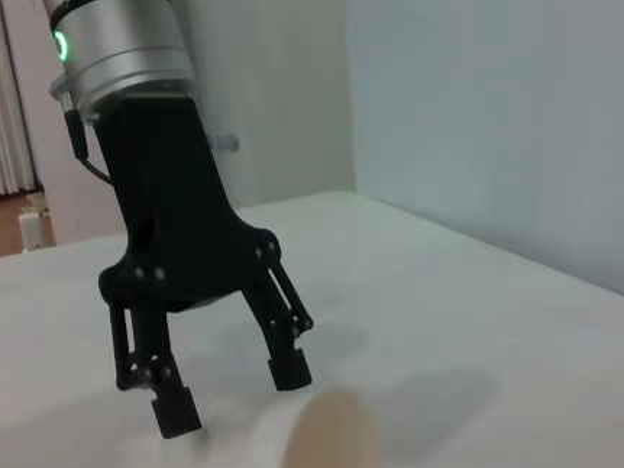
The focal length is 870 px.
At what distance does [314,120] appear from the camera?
1269mm

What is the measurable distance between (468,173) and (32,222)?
205.6 cm

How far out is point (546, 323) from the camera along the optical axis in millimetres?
586

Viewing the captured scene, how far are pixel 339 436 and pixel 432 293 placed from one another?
0.968 feet

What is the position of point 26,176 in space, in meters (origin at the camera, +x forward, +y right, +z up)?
(2.889, -0.928, 0.190)

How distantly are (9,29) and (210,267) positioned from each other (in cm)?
198.8

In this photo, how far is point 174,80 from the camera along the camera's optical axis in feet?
1.257

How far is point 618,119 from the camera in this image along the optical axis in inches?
23.18

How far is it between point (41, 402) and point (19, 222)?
2298 millimetres

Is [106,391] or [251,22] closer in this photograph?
[106,391]

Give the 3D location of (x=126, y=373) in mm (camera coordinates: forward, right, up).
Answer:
(389, -81, -61)

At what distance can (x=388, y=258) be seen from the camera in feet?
2.419

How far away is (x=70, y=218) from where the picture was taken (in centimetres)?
209.7

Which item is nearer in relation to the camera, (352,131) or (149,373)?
(149,373)

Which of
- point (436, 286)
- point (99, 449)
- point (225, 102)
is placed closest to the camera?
point (99, 449)

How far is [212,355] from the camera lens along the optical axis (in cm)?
59.4

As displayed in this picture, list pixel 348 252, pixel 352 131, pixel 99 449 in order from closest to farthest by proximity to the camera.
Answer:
pixel 99 449 < pixel 348 252 < pixel 352 131

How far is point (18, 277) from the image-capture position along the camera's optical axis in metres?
0.790

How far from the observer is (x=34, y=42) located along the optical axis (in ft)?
6.546

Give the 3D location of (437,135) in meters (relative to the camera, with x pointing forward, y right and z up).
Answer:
(0.777, 0.112, 0.088)

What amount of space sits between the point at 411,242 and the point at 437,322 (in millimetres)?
172

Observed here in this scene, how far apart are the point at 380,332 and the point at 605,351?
148 mm
